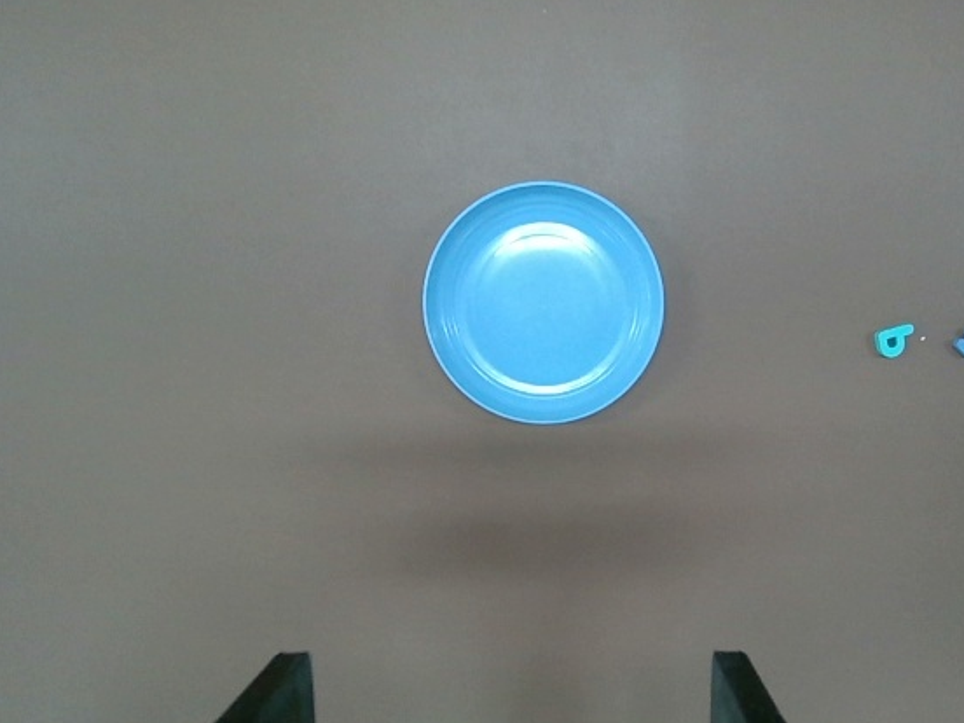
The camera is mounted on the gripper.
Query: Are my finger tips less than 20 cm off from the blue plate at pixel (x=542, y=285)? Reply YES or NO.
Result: NO
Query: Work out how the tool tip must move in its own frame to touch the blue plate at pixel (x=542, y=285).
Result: left: 0.3 cm; up: 13.1 cm; forward: 41.8 cm
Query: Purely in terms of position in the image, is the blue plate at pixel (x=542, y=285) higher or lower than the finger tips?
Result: higher
